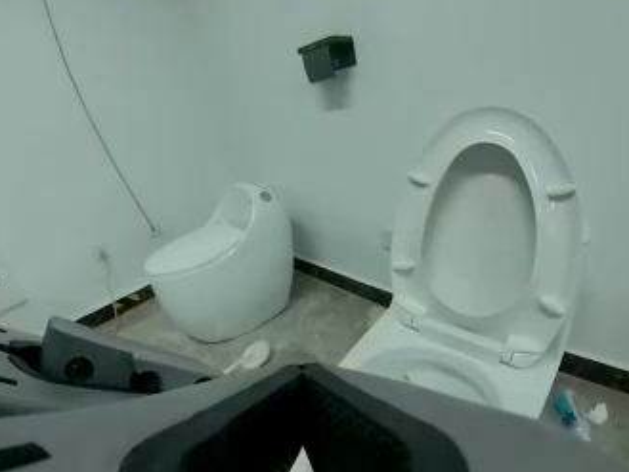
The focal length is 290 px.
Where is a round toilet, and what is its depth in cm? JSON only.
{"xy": [224, 266], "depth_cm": 110.6}
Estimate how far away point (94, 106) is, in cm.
134.6
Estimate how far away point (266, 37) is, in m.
1.173
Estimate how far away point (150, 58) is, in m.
1.470
